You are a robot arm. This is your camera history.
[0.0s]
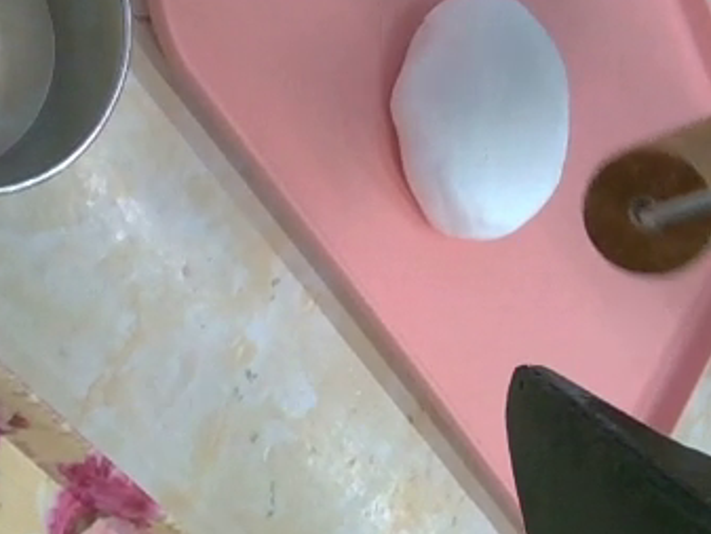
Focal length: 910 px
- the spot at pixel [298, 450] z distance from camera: 283 mm
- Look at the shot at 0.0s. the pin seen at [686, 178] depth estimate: 197 mm
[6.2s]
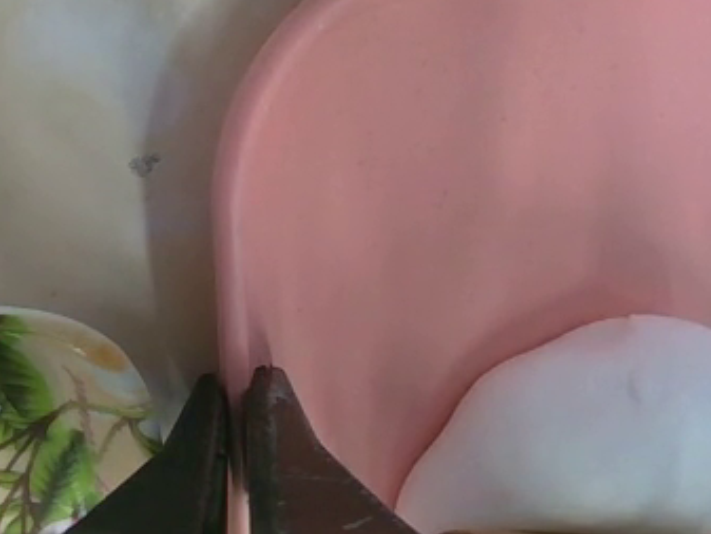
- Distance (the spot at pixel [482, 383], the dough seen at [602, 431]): 23 mm
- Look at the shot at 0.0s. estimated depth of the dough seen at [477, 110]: 275 mm
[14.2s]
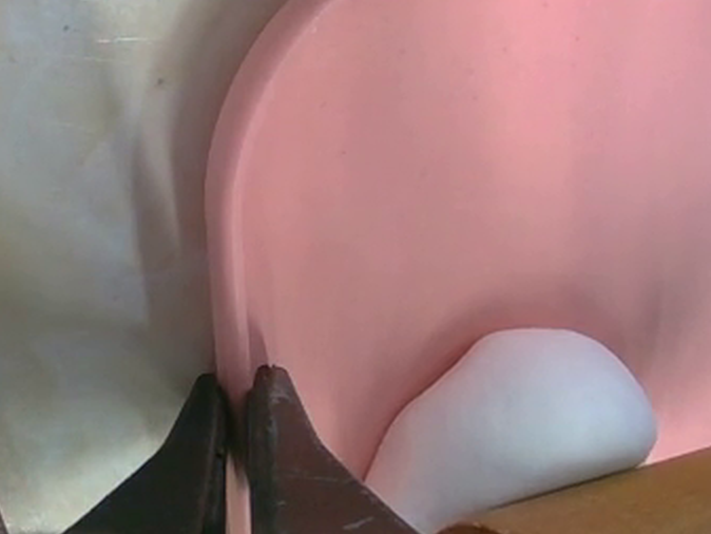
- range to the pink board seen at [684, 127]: 191 mm
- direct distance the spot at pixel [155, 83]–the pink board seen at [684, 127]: 116 mm
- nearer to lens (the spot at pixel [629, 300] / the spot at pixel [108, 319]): The spot at pixel [108, 319]
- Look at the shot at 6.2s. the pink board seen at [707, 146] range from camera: 181 mm
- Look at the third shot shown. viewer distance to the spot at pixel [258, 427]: 114 mm
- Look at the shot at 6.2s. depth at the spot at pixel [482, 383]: 177 mm
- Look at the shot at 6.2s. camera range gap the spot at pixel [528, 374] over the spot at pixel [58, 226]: 51 mm
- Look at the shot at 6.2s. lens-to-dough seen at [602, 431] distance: 175 mm
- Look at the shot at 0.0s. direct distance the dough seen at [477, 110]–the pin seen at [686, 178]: 89 mm
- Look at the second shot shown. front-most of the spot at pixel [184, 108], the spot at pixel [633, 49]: The spot at pixel [184, 108]
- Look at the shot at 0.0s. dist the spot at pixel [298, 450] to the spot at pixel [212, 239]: 75 mm
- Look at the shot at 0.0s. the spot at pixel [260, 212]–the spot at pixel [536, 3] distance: 145 mm
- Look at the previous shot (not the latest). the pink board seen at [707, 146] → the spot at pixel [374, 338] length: 75 mm
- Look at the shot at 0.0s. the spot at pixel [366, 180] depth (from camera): 291 mm
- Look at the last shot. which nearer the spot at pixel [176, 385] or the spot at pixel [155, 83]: The spot at pixel [155, 83]
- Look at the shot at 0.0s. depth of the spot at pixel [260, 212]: 265 mm
